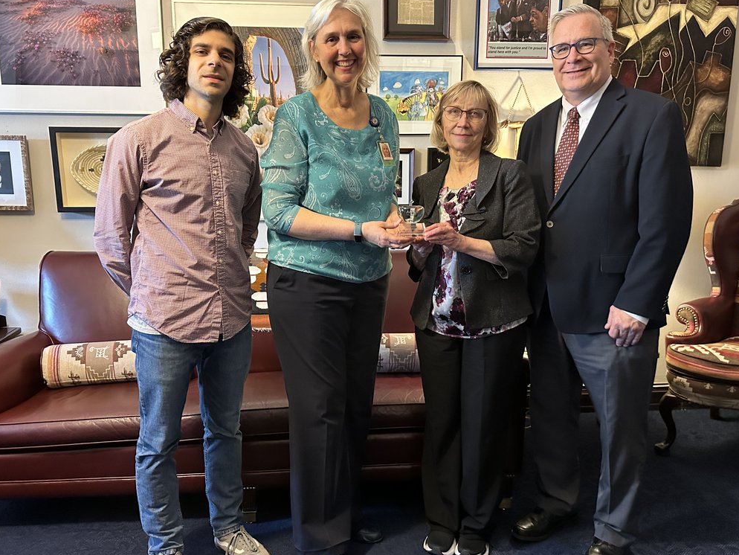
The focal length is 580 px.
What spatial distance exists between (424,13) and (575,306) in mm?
1727

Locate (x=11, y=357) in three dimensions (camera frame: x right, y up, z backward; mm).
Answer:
(-1384, -309, -2271)

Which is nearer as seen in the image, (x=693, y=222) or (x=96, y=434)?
(x=96, y=434)

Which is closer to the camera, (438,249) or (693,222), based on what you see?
(438,249)

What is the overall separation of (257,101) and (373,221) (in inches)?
56.6

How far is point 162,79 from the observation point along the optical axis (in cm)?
162

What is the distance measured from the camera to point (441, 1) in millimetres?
2764

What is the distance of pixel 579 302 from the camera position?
1.77 meters

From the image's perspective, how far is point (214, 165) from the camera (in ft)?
5.30

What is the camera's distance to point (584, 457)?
2.63m

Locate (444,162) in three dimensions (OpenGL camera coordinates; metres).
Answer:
(0.25, 0.38, -1.91)

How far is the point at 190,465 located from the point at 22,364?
2.69 feet

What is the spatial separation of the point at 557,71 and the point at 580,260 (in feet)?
1.96

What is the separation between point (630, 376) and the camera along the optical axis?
1764 millimetres

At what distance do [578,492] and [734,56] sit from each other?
2383 millimetres

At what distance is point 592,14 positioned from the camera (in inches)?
67.4

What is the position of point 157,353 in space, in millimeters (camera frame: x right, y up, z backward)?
(-581, -207, -1604)

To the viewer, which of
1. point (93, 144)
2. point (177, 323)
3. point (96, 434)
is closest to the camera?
point (177, 323)

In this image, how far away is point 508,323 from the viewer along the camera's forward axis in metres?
1.78

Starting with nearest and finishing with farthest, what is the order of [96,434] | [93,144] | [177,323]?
[177,323], [96,434], [93,144]

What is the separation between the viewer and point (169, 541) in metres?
1.77

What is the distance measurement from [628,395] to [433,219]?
82cm

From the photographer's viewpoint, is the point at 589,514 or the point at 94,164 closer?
the point at 589,514
